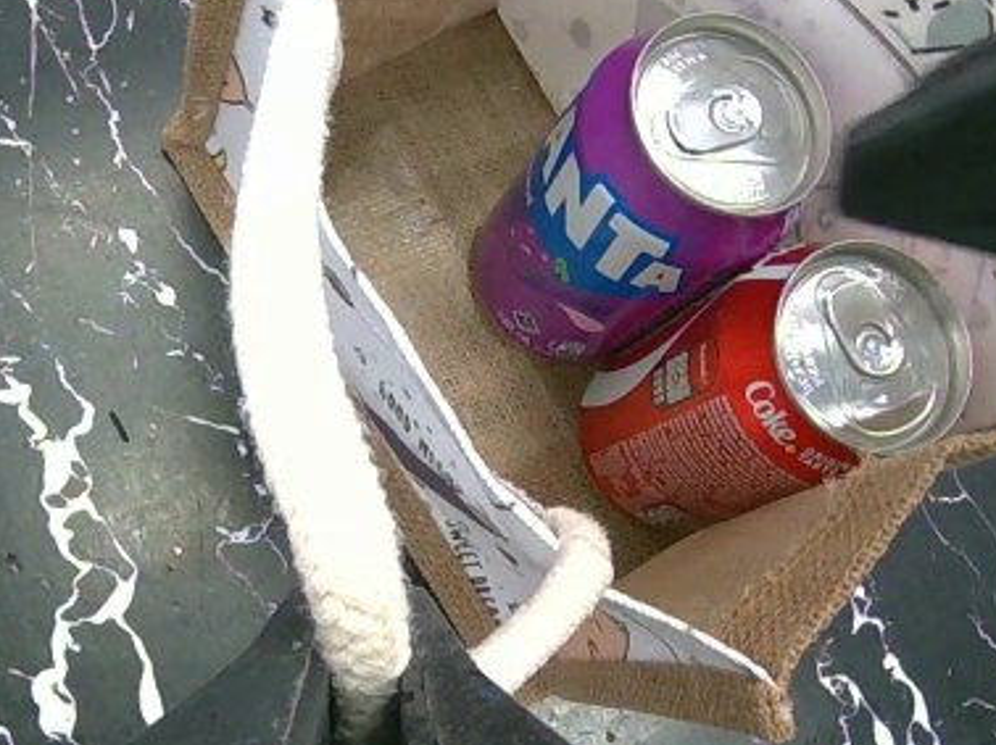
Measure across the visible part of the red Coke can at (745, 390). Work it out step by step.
Actual size ~ 11.7 cm
Edges: (584, 455), (948, 309)
Apparent size = sqrt((948 - 584)**2 + (455 - 309)**2) = 392 px
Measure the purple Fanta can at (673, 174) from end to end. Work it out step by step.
Actual size ~ 11.5 cm
Edges: (545, 356), (774, 34)
Apparent size = sqrt((774 - 545)**2 + (356 - 34)**2) = 395 px
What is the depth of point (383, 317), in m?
0.186
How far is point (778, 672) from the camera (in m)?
0.186
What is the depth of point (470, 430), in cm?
34.1
